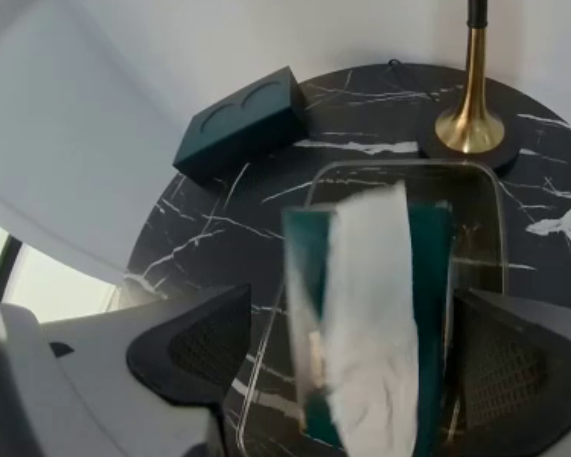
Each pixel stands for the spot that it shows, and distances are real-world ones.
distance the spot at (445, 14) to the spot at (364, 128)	24 cm
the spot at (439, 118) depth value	22 cm
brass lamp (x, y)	(472, 98)
